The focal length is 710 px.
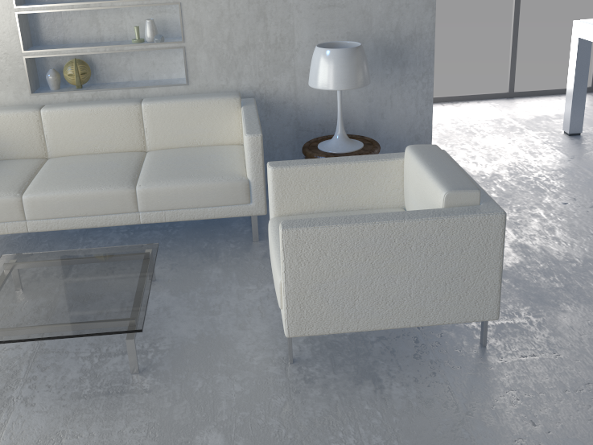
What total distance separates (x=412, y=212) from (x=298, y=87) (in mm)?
1975

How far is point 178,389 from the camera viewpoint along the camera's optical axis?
263 cm

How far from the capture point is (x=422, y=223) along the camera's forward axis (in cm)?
250

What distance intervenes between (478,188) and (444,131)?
302 cm

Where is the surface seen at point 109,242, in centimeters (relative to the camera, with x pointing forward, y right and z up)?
(385, -102, -11)

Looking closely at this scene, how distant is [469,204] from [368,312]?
21.0 inches

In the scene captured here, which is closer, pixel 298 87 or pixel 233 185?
pixel 233 185

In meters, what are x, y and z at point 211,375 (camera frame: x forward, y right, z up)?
(2.70, -0.32, -0.57)

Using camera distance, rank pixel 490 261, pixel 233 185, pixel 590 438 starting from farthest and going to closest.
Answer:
pixel 233 185 > pixel 490 261 > pixel 590 438

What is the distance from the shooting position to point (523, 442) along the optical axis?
231 cm

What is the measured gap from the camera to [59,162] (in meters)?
3.95

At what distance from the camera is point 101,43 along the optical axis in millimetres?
4220

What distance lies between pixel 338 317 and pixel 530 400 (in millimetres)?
715

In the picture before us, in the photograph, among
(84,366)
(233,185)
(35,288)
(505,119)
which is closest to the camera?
(84,366)

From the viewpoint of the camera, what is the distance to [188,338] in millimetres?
2943

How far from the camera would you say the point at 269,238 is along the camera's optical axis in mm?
2976

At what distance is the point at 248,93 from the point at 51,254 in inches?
63.3

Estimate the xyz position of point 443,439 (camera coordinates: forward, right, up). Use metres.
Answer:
(2.34, 0.47, -0.70)

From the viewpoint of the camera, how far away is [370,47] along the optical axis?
425 centimetres

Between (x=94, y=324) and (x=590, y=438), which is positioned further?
(x=94, y=324)

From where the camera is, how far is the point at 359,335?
2.91m

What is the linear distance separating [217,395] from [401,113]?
2449mm

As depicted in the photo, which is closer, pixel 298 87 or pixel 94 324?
pixel 94 324
